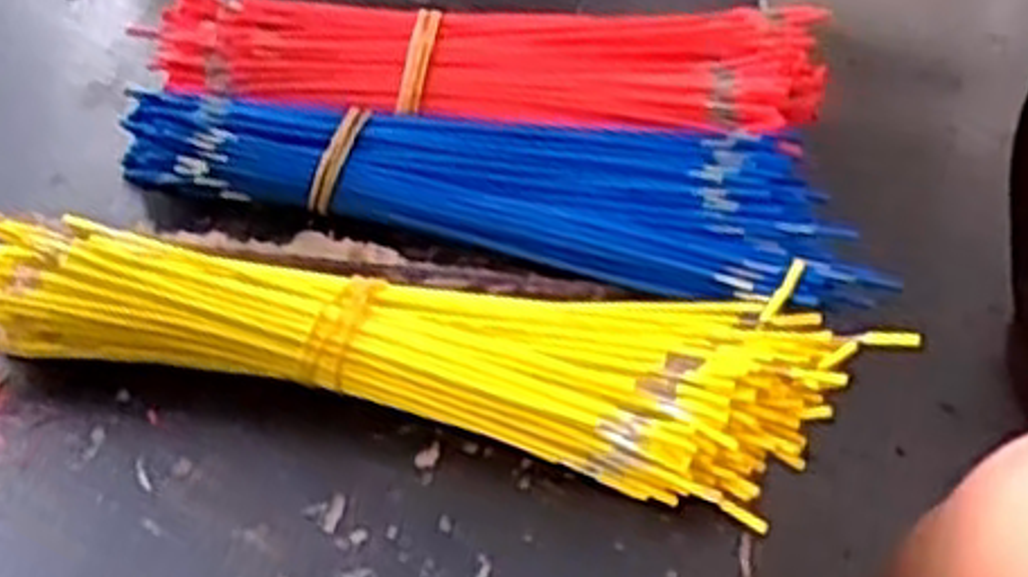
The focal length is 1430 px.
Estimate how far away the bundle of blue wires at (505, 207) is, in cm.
50.1
